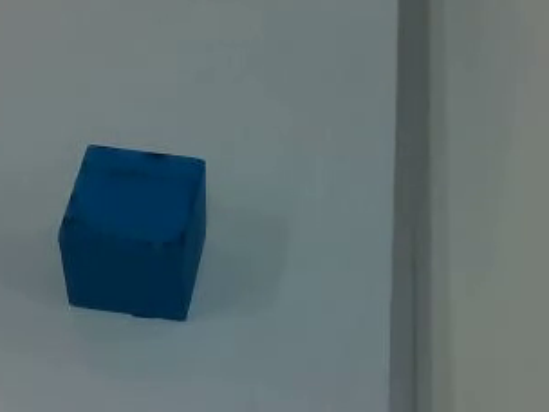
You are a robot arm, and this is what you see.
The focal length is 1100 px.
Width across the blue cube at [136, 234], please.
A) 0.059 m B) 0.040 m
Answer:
A
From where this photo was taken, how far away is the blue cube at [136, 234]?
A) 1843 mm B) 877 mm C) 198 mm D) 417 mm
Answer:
D
